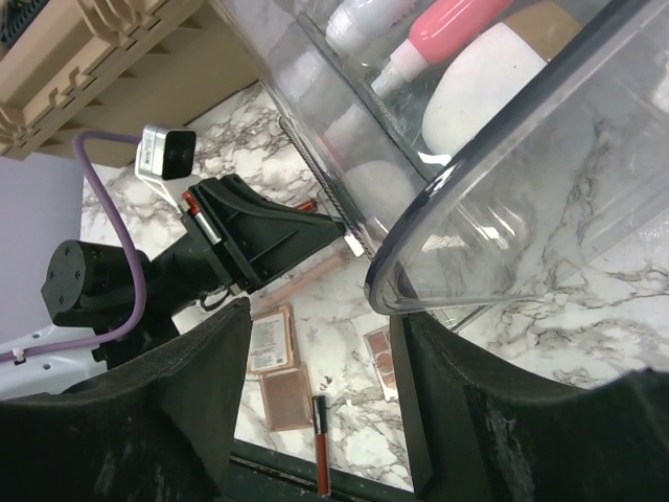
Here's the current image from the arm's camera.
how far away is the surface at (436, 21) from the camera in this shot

Somewhere near 10.2 in.

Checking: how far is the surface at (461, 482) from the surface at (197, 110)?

Estimated: 23.9 in.

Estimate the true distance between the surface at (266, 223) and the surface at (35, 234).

Approximately 26.6 in.

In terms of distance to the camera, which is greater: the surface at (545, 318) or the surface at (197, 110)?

The more distant is the surface at (197, 110).

